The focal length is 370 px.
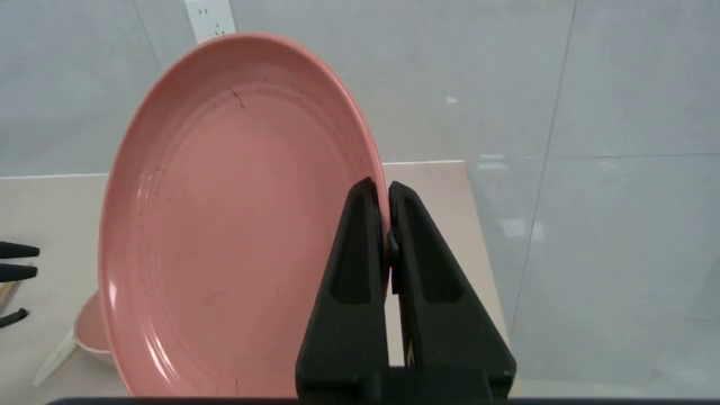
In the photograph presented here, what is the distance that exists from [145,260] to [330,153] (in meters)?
0.11

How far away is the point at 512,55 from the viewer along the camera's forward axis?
63.4 cm

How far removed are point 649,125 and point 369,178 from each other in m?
0.79

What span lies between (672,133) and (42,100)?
1325mm

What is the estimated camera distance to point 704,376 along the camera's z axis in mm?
1075

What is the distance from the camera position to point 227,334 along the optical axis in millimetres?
158

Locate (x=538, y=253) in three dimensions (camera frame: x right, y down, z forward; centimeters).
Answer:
(45.1, 13.1, 90.4)

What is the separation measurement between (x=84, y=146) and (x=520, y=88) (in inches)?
39.40

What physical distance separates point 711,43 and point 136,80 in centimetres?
104.9

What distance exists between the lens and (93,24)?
2.303 ft

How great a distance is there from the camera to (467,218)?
2.006 ft

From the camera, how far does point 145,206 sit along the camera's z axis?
177 mm

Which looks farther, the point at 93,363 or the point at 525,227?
the point at 525,227

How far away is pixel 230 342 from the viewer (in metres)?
0.16

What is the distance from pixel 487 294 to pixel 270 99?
406 millimetres

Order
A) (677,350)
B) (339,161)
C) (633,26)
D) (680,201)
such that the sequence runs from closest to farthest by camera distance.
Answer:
(339,161) < (633,26) < (680,201) < (677,350)

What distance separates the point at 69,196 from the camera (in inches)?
33.48

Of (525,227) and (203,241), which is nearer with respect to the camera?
(203,241)

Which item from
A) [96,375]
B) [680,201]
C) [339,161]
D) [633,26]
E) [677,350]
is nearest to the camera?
[339,161]

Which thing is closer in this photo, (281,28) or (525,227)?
(281,28)

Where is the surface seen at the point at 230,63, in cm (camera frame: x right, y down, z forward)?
(-5.2, -5.7, 15.1)

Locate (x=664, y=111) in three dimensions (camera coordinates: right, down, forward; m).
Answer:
(0.560, -0.162, 0.657)

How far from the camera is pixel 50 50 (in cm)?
75.2
